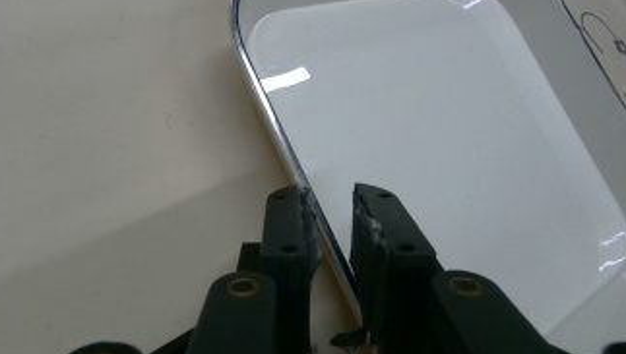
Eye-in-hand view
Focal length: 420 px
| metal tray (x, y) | (x=466, y=153) |
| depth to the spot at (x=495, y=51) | 19.2 centimetres. |
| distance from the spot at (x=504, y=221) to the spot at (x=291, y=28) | 10.5 centimetres. |
